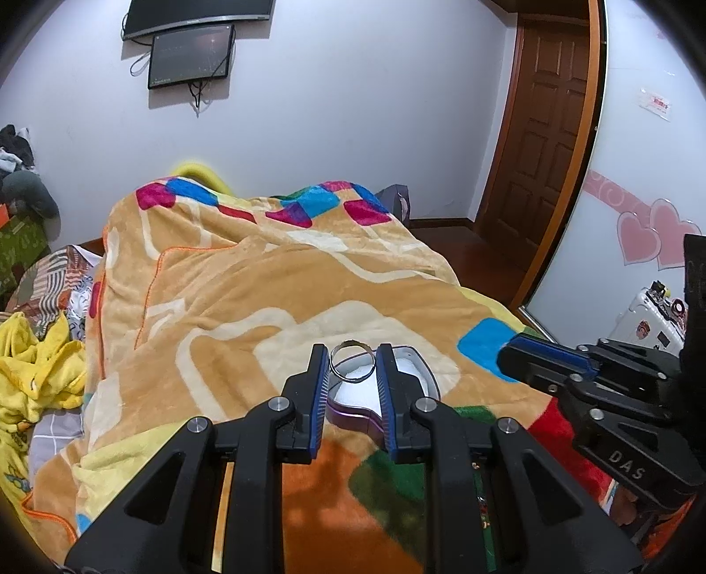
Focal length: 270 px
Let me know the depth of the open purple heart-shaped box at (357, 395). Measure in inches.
About 9in.
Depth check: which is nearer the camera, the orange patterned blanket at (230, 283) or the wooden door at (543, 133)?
The orange patterned blanket is closer to the camera.
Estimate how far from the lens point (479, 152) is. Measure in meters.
About 1.83m.
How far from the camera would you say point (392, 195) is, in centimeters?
Looks like 149cm.
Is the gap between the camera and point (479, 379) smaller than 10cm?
Nope
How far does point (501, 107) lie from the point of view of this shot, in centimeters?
It's roughly 155cm from the lens.
